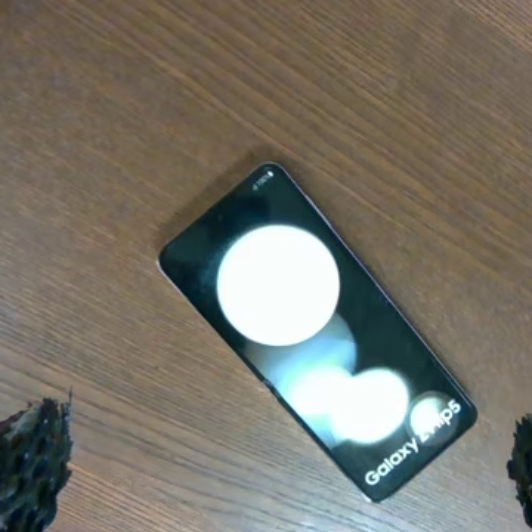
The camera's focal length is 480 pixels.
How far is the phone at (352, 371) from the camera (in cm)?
23.6
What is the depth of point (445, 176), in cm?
23.9
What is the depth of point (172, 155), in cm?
22.4
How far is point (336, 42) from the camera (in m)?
0.229
